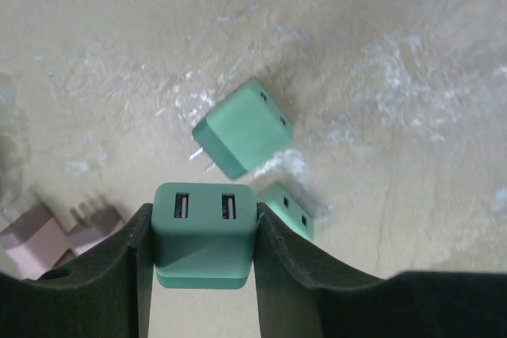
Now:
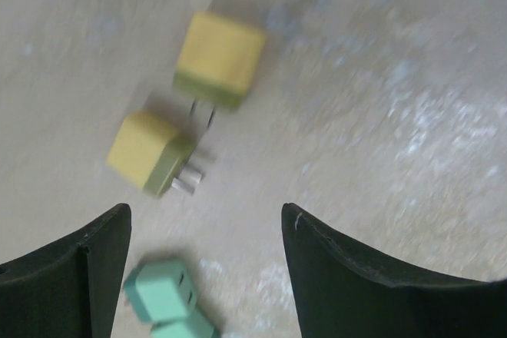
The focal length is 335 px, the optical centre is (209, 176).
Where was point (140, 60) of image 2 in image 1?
out of view
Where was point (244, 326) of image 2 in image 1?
[310, 139]
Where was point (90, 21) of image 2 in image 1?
out of view
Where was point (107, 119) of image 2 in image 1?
out of view
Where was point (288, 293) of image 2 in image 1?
[392, 85]
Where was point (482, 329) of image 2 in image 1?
on the gripper
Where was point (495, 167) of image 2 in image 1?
out of view
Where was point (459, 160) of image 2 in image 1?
out of view
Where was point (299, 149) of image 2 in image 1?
out of view
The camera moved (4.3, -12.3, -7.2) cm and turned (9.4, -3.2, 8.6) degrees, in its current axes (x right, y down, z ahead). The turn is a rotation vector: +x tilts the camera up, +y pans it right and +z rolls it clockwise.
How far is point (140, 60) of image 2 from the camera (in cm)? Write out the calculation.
Match in image 1: out of view, so can't triangulate
Depth by eye ≈ 21.5 cm
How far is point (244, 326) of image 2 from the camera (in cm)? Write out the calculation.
Match in image 1: (310, 139)
Lens distortion: small
With the camera's turn undone = (310, 139) rotated by (-9.4, 3.2, -8.6) degrees = (327, 178)
Disparity in y = 178 - 326 = -148 px
Pixels from centre = 178 - 176 = 2 px
Depth = (focal length · move down - pixels from centre · move ahead) / disparity = (335 · (-12.3) - 2 · (-7.2)) / (-148) = (-4120.5 - (-14.4)) / (-148) = -4106.1 / (-148) = 27.7 cm
